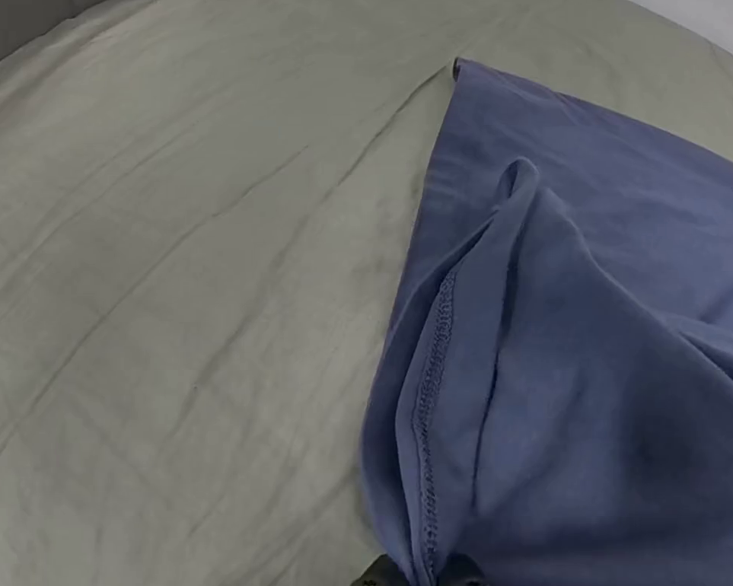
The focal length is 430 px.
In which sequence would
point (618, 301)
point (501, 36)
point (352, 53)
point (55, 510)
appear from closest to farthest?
point (55, 510) → point (618, 301) → point (352, 53) → point (501, 36)

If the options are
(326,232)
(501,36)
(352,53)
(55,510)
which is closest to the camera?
(55,510)

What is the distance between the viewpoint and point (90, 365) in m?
0.144

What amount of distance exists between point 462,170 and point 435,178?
0.052 feet

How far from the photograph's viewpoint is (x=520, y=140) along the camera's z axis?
0.230 metres

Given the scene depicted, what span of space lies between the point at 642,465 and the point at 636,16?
0.861 metres

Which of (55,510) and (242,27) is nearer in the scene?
(55,510)

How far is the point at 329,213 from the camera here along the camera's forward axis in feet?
0.625

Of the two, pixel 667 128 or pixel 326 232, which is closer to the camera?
pixel 326 232

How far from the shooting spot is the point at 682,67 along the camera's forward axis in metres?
0.426

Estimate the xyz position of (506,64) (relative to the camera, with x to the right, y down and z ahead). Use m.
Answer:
(0.103, -0.185, 0.304)

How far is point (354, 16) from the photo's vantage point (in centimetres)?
35.0

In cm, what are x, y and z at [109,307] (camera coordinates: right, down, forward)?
(-10.5, 0.2, 15.8)

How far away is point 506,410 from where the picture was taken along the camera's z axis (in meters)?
0.138

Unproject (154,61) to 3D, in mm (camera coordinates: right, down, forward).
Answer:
(-170, -189, 294)

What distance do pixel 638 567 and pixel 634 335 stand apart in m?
0.090

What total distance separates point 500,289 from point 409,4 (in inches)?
14.77

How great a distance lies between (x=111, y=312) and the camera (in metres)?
0.157

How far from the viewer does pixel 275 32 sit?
1.048ft

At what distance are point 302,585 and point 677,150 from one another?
34.4 cm

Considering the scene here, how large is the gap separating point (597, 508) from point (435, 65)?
294mm

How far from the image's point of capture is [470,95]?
0.253 m

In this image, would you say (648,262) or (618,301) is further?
(648,262)
